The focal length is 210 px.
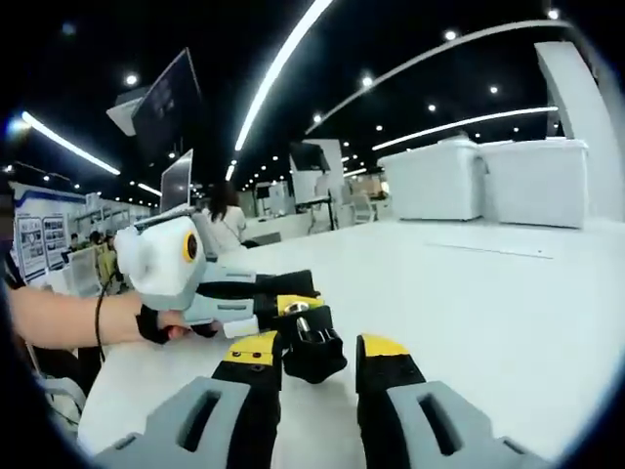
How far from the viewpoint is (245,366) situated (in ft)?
0.22

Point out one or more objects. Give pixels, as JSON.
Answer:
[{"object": "person", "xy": [223, 220]}, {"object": "monitor", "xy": [166, 98]}]

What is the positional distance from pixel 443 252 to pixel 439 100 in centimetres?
436.6

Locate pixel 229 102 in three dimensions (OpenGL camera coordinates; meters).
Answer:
(-1.442, 2.117, -2.533)

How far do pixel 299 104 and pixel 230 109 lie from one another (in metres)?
1.23

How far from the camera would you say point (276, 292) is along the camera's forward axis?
0.19 m

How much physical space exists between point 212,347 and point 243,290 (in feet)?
0.22

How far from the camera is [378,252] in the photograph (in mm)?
430

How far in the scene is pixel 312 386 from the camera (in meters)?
0.12

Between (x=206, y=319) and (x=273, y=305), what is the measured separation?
0.06 meters

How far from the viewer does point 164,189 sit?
786 millimetres

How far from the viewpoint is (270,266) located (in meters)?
0.45

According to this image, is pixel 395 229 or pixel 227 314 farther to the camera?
pixel 395 229

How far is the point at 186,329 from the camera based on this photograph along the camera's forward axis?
0.555 feet

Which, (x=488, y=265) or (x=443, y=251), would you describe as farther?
(x=443, y=251)

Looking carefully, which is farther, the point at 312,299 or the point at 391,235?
the point at 391,235

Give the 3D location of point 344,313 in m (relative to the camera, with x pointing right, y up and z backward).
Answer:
(0.026, -0.086, -0.218)

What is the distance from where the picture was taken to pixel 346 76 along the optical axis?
253.1 centimetres
